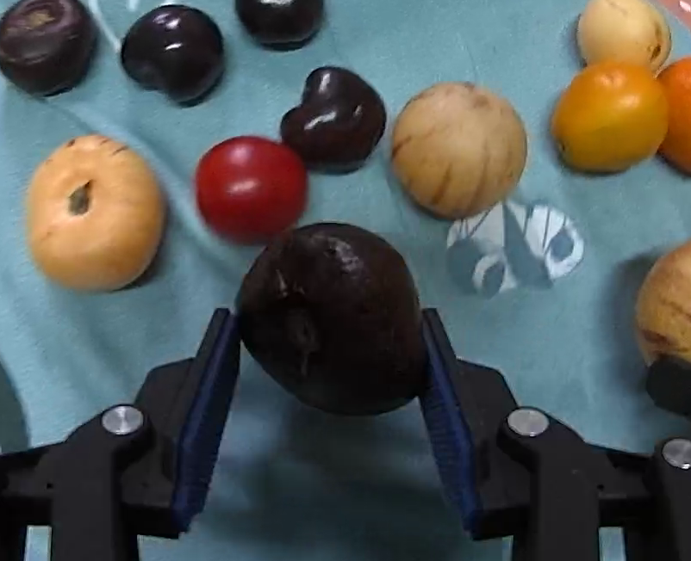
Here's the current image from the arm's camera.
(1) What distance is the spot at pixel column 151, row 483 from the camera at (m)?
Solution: Approx. 0.073 meters
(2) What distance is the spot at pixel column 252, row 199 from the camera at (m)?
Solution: Approx. 0.141 meters
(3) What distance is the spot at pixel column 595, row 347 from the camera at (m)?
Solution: Approx. 0.161 meters
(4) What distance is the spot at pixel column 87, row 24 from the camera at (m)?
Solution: Approx. 0.157 meters
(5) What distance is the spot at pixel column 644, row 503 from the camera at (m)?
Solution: Approx. 0.070 meters
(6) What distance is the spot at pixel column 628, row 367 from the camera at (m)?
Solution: Approx. 0.161 meters
